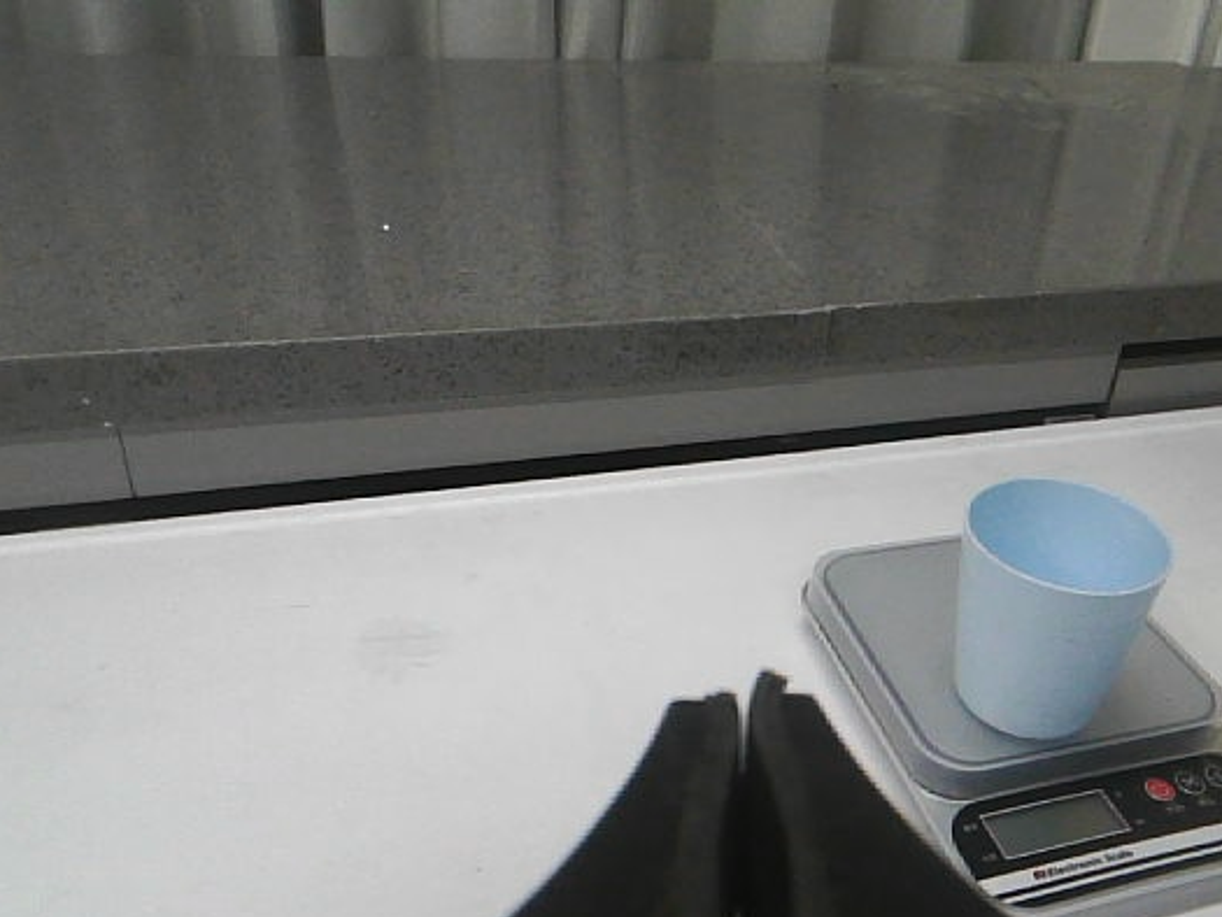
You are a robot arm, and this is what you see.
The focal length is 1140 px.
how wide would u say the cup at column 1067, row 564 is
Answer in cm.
about 6.7 centimeters
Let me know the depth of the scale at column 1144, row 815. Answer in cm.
about 44.4 centimeters
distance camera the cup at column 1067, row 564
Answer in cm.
about 46.5 centimeters
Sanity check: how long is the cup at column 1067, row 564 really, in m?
about 0.101 meters
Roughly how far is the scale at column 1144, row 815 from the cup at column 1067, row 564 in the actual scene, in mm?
about 101 millimeters
